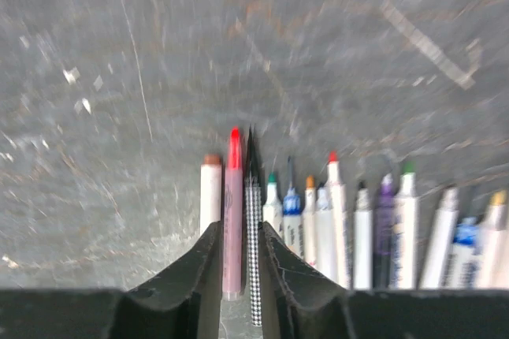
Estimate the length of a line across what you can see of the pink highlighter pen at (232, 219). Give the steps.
Real size ≈ 11.0 cm
Opposite edges: (231, 300), (234, 127)
Apparent size = √((234 - 231)² + (300 - 127)²) = 173 px
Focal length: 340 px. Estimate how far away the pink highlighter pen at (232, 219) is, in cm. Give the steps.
Depth = focal length × real size / apparent size = 340 × 11.0 / 173 = 21.6 cm
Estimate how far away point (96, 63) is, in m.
0.23
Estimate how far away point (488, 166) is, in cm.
19.0
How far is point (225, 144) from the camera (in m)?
0.22
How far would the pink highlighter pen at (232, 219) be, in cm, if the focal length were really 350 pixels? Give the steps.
Depth = focal length × real size / apparent size = 350 × 11.0 / 173 = 22.3 cm
